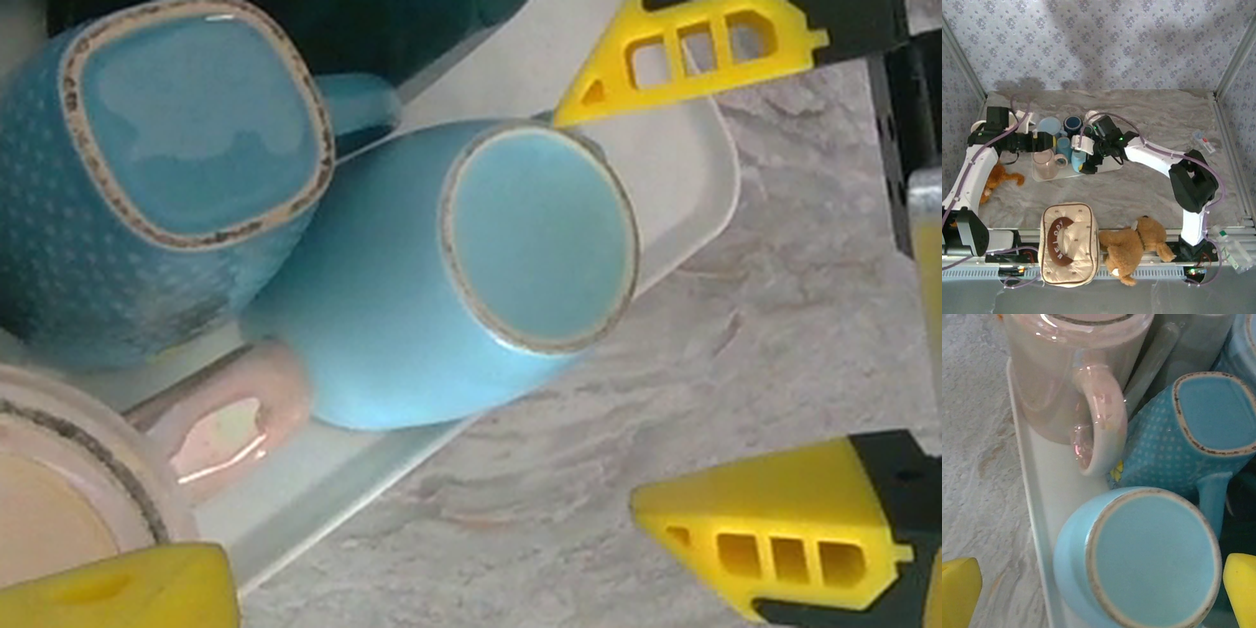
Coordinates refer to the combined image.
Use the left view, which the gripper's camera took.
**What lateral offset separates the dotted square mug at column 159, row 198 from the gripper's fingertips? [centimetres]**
8.0 cm left

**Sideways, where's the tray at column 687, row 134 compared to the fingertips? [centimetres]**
4.6 cm right

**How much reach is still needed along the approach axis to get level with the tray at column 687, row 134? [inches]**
around 12.8 in

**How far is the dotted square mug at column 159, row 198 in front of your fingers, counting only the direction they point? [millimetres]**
around 103 mm

